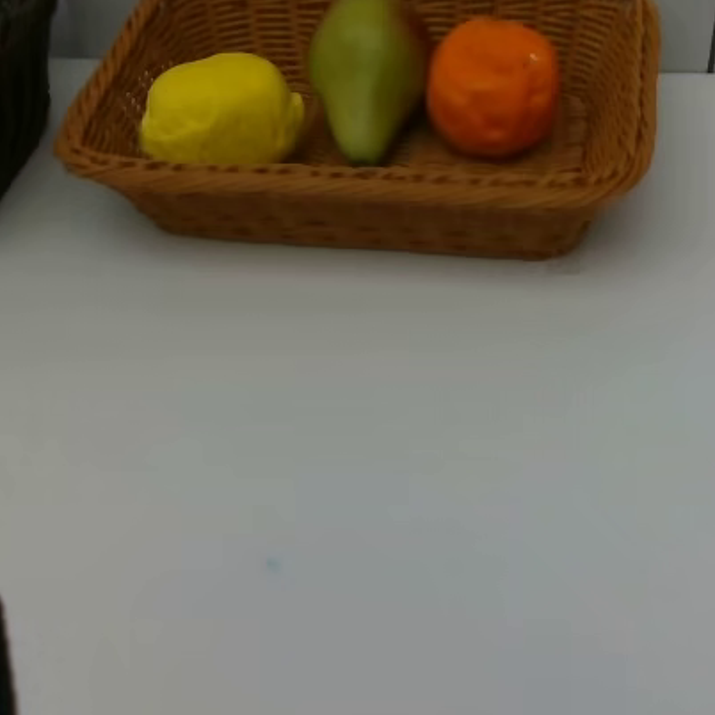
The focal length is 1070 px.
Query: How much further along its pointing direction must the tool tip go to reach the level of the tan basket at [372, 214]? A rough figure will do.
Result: It's 43 cm.
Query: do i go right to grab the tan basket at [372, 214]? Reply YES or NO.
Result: NO
